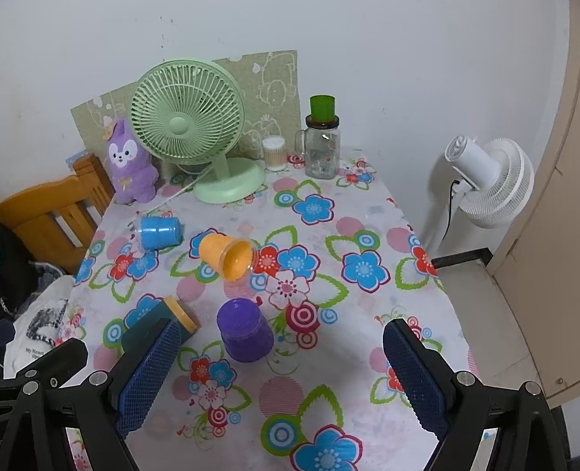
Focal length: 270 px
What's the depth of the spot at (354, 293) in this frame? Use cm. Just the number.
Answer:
39.9
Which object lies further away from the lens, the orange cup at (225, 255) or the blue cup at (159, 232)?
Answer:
blue cup
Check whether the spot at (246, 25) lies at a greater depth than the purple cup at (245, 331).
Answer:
yes
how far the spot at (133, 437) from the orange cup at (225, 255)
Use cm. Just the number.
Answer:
30.8
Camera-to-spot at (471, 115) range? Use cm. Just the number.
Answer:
66.0
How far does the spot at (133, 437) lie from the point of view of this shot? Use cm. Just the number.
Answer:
24.6
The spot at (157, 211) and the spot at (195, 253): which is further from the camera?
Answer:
spot at (157, 211)
